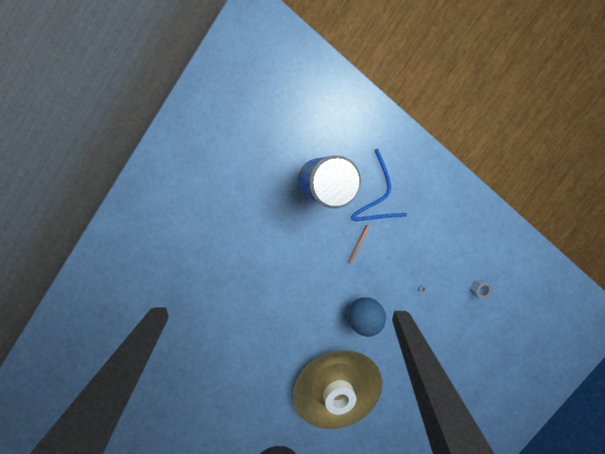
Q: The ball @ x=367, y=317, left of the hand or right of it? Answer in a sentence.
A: The ball @ x=367, y=317 lies to the gripper's right.
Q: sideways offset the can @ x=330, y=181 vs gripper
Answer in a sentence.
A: The horizontal offset in the image from the tool tip to the can @ x=330, y=181 is 4.3 cm to the right.
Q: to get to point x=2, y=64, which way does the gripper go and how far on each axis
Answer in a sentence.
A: From the current fingertip position, point x=2, y=64 is reached by moving 23.6 cm to the left, 9.8 cm up and 16.9 cm forward.
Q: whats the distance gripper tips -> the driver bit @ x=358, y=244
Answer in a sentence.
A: Measured from the fingertips, the driver bit @ x=358, y=244 is 37.2 cm away.
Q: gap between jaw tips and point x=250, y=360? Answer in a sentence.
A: From the fingertips, the distance to point x=250, y=360 comes to 44.5 cm.
